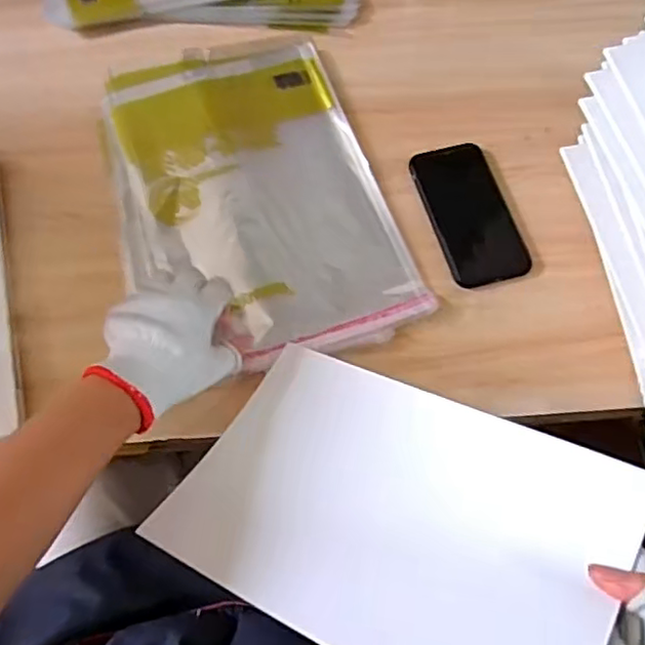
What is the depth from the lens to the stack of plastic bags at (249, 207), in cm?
63.6
